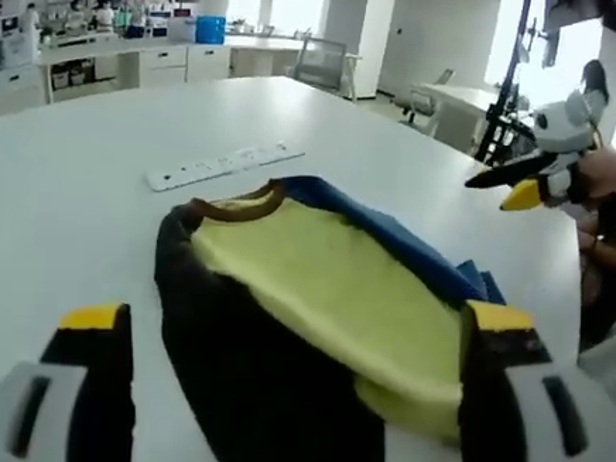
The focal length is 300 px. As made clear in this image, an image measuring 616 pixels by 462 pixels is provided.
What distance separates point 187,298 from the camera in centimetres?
23.0

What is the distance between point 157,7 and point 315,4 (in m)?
3.063

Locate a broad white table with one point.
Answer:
(0, 205)

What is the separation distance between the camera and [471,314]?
94mm

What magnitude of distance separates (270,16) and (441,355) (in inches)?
251.55

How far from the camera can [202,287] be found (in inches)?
9.17

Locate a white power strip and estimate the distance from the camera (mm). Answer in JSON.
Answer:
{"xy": [222, 164], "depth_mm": 458}

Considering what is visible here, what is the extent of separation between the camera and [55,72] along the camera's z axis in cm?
265.4

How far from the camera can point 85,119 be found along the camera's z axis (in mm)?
520

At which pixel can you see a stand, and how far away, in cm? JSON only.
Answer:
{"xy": [513, 64], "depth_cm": 65.3}

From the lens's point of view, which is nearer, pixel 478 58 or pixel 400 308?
pixel 400 308

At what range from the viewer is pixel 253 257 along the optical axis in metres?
0.314

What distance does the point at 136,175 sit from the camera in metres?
0.391

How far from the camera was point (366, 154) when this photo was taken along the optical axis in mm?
594

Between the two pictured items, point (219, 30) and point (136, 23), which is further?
point (136, 23)

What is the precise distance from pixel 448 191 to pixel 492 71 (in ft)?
14.797

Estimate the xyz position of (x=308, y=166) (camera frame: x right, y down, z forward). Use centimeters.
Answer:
(0.2, -11.2, 50.7)

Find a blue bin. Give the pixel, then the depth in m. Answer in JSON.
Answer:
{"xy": [209, 28], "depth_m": 1.984}

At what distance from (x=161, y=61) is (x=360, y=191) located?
2099mm

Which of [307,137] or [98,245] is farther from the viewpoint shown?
[307,137]

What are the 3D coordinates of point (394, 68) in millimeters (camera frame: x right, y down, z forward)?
(1539, -2720, 4386)
